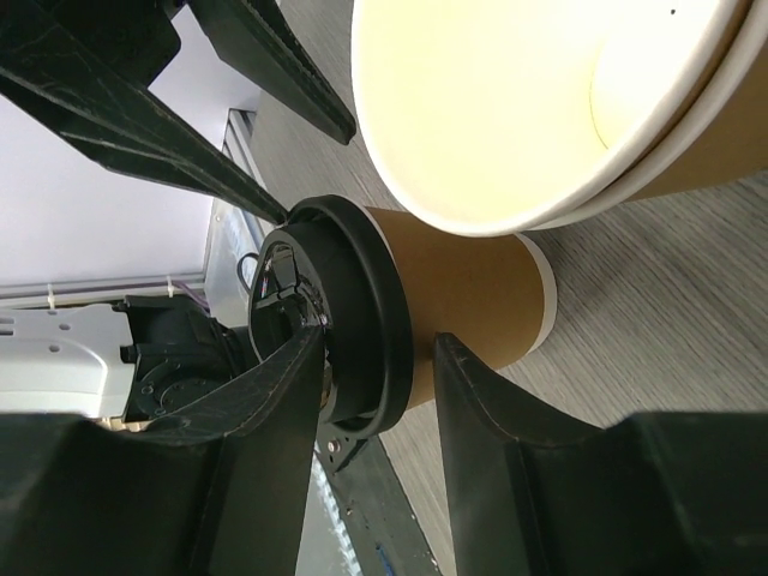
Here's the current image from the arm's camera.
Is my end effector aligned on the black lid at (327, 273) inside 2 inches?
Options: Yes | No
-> Yes
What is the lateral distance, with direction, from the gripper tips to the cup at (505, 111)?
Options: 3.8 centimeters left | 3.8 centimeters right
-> 3.8 centimeters right
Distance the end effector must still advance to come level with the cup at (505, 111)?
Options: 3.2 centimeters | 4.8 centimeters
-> 4.8 centimeters
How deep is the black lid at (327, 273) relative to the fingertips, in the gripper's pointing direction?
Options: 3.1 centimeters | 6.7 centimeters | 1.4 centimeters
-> 1.4 centimeters
